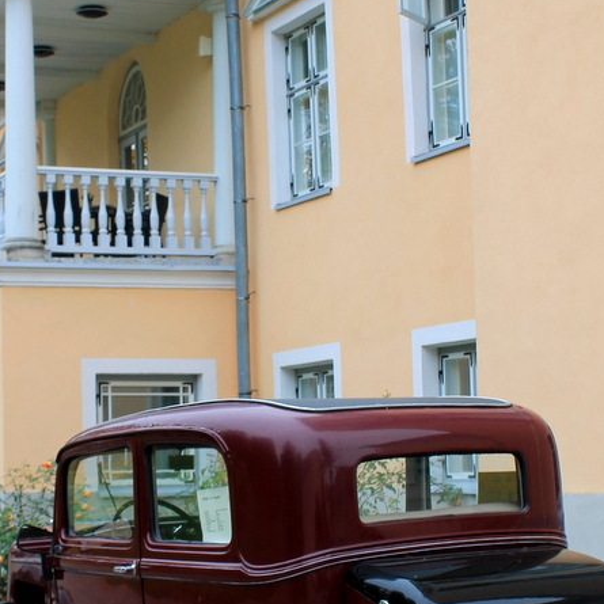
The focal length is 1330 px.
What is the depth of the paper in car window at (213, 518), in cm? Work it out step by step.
Endpoints: (212, 487), (218, 544)
Actual span ≈ 20.4 cm
Span in pixels = √((218 - 212)² + (544 - 487)²) = 57 px
Depth = focal length × actual span / span in pixels = 1330 × 20.4 / 57 = 476.0 cm
